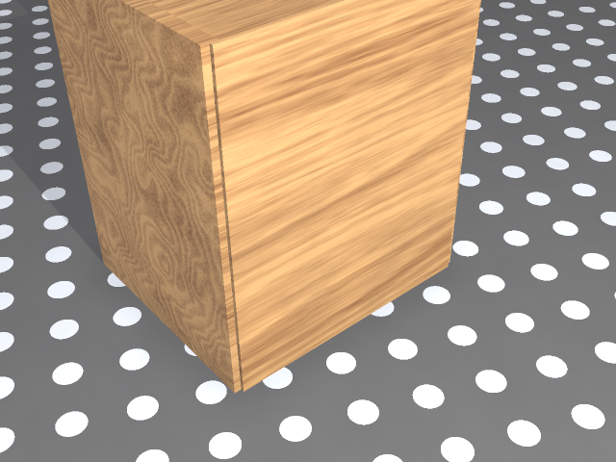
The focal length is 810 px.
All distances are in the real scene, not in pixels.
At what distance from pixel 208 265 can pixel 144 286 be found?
14.9cm

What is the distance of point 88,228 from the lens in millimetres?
834

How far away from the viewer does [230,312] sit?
60.4 centimetres

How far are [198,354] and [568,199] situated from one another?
1.421 feet

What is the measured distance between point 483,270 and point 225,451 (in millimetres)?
309

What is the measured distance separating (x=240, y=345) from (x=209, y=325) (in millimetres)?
32

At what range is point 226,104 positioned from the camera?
0.50 meters

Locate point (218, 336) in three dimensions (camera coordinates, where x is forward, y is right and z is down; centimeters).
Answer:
(63.2, -6.9, 8.2)

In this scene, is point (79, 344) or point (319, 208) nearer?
point (319, 208)

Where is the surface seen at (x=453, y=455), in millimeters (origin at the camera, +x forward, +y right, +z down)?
(603, 108, 167)

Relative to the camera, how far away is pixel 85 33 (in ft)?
1.96

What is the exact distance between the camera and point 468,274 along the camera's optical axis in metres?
0.77

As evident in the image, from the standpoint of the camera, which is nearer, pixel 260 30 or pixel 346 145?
pixel 260 30

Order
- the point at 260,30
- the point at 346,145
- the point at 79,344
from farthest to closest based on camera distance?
the point at 79,344, the point at 346,145, the point at 260,30

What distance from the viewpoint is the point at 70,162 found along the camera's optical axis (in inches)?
36.90

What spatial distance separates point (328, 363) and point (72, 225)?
32.6 centimetres

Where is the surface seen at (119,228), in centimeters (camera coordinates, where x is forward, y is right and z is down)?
(71.1, -16.5, -0.2)

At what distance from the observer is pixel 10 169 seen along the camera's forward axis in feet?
3.04

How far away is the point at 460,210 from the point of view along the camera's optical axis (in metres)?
0.85

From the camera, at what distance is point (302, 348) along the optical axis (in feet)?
2.24

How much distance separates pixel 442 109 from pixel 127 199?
267 millimetres

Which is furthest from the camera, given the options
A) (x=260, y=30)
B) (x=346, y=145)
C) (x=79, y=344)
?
(x=79, y=344)
